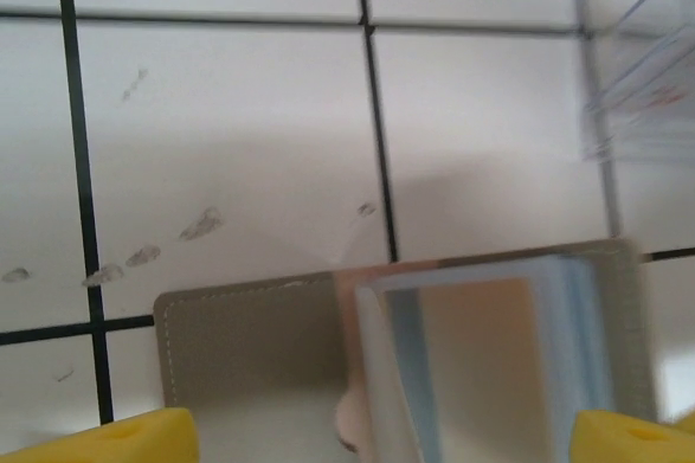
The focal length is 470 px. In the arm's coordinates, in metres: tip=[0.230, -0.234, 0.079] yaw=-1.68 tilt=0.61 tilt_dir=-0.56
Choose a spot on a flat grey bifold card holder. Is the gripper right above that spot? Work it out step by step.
Flat grey bifold card holder: pixel (262, 366)
Going straight down, the gripper lands at: (321, 375)
Offset right in the image ≈ -0.021 m
Offset up in the image ≈ 0.004 m
Image right, in the arm's axes = (cos(yaw), sin(yaw)) = (cos(-1.68), sin(-1.68)) = (-0.109, -0.994)
Image up, in the arm's axes = (-sin(yaw), cos(yaw)) = (0.994, -0.109)
Move = offset right · image right + offset up · image up = -0.021 · (-0.109, -0.994) + 0.004 · (0.994, -0.109) = (0.006, 0.020) m
Goal = tip + move = (0.230, -0.234) + (0.006, 0.020) = (0.236, -0.214) m
Distance to move = √(0.006² + 0.020²) = 0.021 m
Lined up (within 0.02 m)? 0.021 ≥ 0.02, so no
